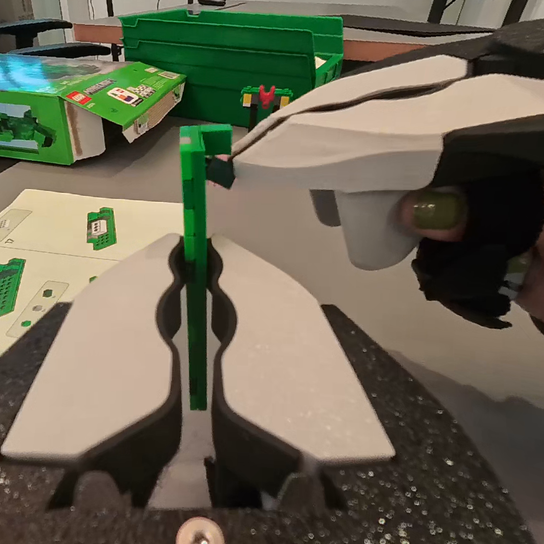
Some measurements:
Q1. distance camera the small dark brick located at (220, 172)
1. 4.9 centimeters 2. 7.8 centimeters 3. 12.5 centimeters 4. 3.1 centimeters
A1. 3

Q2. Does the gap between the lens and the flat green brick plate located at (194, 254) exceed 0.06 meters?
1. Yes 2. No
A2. 1

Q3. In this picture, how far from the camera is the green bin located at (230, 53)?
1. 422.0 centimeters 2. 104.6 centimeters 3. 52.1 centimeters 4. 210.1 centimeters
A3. 3

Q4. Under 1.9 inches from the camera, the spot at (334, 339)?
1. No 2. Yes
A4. 1

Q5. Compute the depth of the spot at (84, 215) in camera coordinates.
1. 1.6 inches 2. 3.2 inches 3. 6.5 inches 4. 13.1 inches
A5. 4

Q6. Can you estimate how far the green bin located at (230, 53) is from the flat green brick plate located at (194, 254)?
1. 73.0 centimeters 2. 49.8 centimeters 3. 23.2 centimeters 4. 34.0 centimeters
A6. 2

